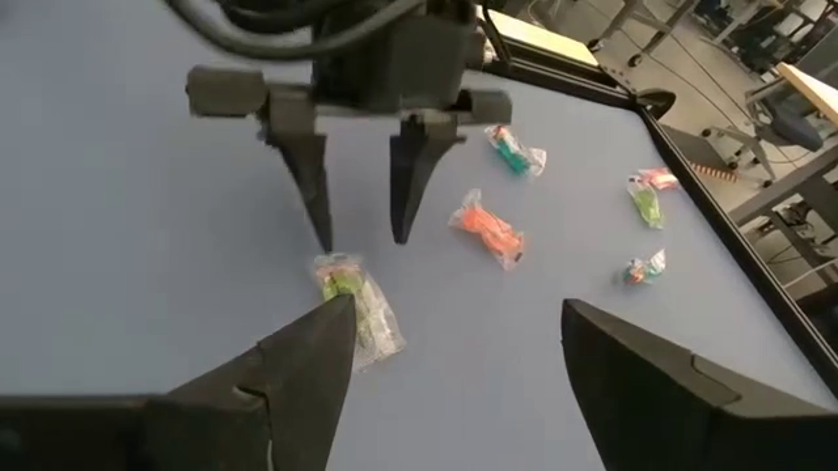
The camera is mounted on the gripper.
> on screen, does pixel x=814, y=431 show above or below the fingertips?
below
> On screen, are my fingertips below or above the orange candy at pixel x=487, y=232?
below
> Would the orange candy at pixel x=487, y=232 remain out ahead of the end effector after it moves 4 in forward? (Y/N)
Y
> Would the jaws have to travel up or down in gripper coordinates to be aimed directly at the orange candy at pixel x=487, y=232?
down
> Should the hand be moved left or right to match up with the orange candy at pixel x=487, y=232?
right
